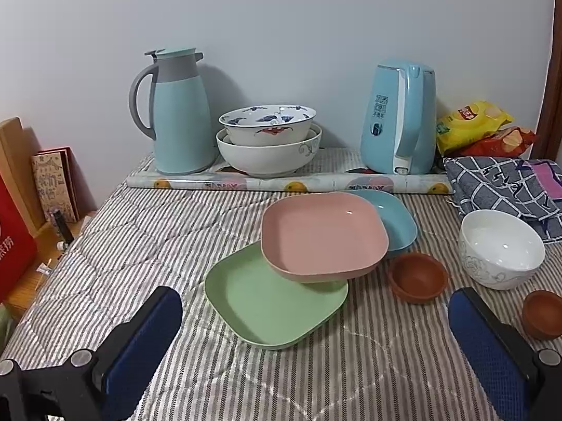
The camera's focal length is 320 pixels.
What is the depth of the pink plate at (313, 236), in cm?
37.1
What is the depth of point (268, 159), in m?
0.515
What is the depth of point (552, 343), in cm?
27.3
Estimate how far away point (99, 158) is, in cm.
70.9
